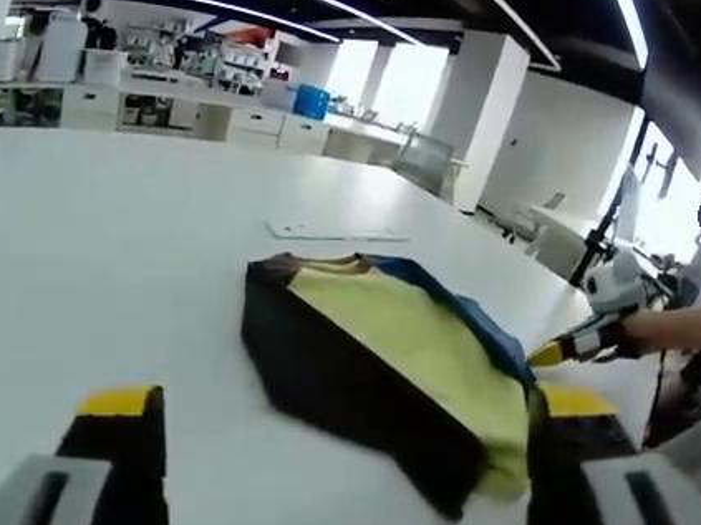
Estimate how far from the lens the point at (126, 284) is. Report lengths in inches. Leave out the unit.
12.3
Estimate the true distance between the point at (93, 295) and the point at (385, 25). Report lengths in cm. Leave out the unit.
610.7
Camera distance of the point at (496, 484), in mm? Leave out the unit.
225
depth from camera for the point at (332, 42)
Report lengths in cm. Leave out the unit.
583.7
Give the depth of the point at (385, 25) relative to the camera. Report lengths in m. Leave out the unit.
4.835
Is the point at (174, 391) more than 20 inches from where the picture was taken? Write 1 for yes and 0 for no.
0
